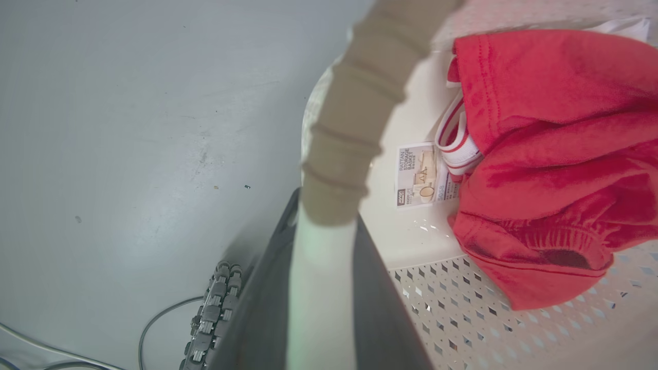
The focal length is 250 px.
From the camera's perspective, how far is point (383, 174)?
0.25 meters

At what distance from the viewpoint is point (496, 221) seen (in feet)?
0.80

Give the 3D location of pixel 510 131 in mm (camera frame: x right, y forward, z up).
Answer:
(167, 227, 43)

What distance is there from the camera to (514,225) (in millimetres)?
237

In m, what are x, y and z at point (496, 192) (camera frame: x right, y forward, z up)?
(0.155, 0.230, -0.014)

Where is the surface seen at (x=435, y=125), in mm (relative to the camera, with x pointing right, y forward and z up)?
(109, 257, 54)

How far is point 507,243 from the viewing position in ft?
0.76

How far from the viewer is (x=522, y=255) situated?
228 millimetres

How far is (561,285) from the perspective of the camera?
211 millimetres

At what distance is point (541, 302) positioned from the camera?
22.3cm

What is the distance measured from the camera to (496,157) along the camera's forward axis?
227 mm

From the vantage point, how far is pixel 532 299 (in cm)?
22.6
